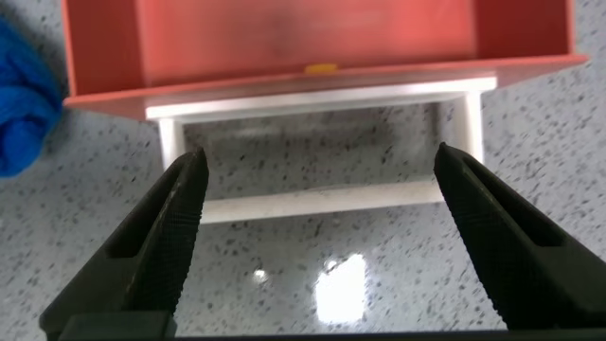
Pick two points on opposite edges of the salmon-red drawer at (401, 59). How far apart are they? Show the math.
Real span ≈ 19.1 cm
Opposite edges: (67, 59), (585, 59)
Span in the image = 585 − 67 = 518 px
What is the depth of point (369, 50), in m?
0.175
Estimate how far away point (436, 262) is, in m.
0.177
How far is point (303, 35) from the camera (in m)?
0.174
